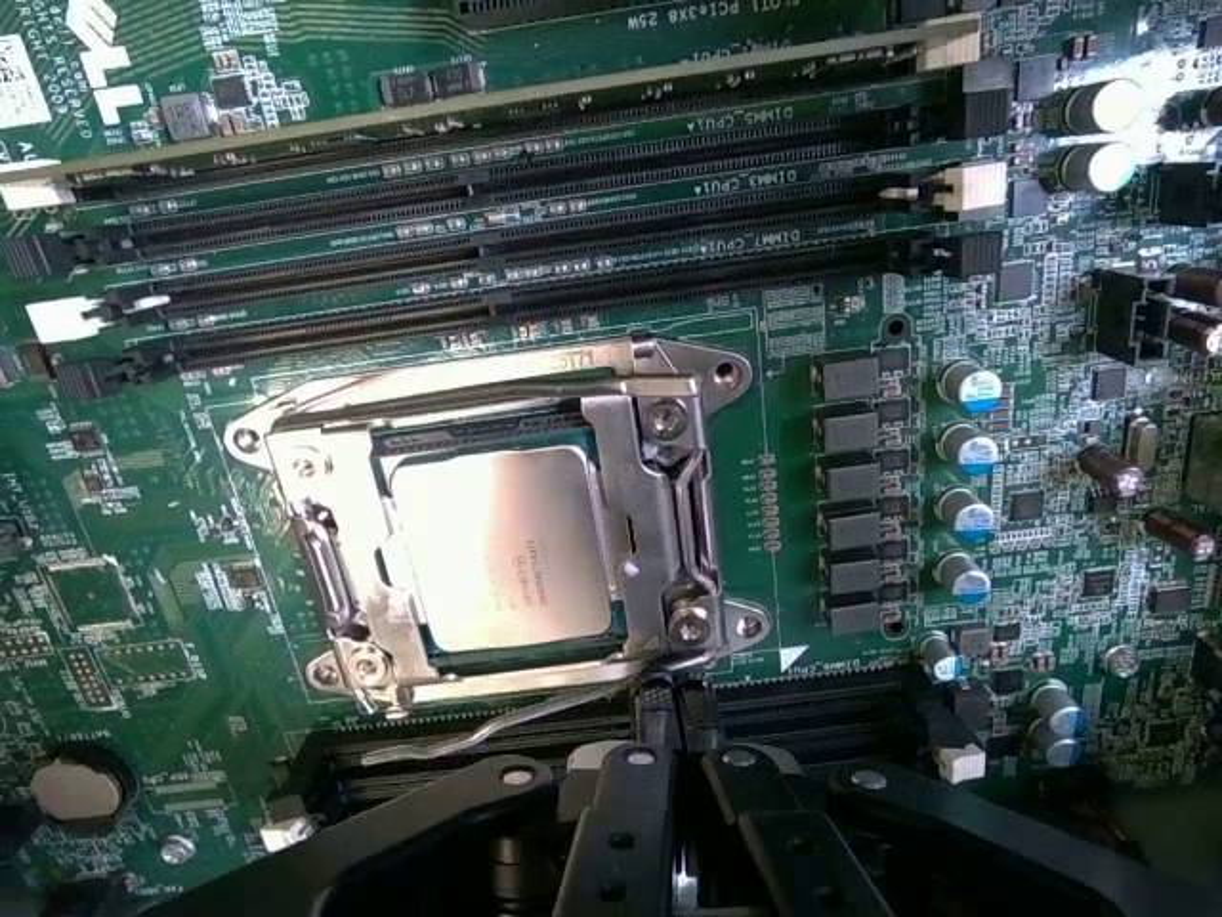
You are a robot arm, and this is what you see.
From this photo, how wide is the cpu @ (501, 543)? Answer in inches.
1.5
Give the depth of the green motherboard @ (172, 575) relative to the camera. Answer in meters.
0.158
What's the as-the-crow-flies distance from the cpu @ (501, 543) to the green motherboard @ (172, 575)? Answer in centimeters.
7.3
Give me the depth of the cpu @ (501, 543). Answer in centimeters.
14.6
